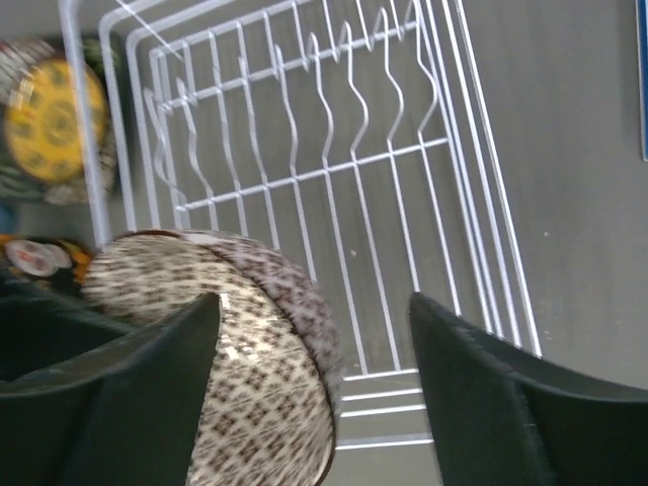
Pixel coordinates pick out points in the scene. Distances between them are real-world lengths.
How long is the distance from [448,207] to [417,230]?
0.03 m

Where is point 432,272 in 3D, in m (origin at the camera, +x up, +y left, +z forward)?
(-0.024, -0.099, 0.360)

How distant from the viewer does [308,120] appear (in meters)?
0.39

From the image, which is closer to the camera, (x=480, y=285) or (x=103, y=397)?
(x=103, y=397)

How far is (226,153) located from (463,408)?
376 mm

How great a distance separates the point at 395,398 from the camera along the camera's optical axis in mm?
369

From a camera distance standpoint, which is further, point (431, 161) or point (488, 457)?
point (431, 161)

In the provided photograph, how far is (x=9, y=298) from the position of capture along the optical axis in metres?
0.13

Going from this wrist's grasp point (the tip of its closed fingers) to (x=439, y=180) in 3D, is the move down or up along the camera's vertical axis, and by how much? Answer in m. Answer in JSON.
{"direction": "up", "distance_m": 0.080}

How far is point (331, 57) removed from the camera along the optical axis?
0.39 m

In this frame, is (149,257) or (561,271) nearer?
(149,257)

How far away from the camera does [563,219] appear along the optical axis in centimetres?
33.5

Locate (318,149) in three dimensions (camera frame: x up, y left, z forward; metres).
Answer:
(0.095, 0.005, 0.390)

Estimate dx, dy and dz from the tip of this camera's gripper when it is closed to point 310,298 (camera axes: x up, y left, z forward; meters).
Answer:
(0.000, 0.002, 0.006)

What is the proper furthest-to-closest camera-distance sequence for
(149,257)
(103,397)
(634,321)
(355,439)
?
(355,439) → (634,321) → (149,257) → (103,397)

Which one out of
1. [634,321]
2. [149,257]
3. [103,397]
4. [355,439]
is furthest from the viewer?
[355,439]

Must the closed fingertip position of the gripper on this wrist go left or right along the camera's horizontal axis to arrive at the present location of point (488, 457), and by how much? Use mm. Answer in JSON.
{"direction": "right", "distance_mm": 37}

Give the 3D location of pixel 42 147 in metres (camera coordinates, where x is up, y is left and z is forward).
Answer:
(0.118, 0.337, 0.469)

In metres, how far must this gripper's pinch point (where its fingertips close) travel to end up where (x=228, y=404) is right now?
0.07

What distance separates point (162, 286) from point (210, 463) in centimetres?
8.2

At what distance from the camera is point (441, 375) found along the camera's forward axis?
0.11m

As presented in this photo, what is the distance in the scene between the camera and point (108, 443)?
0.07 metres

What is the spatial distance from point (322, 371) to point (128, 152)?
403mm

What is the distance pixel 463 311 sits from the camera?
35.3cm

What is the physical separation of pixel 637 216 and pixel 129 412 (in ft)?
1.27

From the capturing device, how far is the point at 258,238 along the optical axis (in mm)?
404

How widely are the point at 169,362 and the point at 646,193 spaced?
1.253 ft
